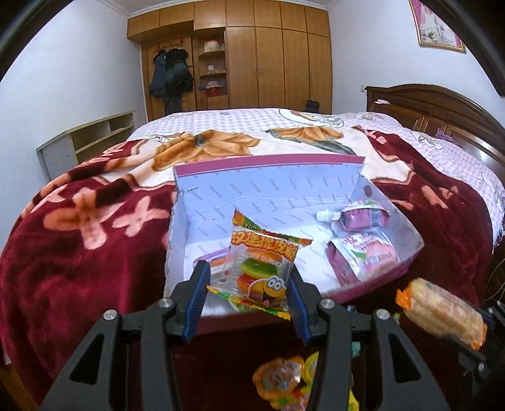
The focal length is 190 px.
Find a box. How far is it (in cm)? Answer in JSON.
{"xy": [281, 192], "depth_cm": 27.0}
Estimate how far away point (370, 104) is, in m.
1.581
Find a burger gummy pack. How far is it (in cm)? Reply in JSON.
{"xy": [260, 257], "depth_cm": 10.3}
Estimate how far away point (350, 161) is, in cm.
24.6
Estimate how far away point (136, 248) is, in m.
0.209
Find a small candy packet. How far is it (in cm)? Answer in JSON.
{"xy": [358, 257], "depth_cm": 16.7}
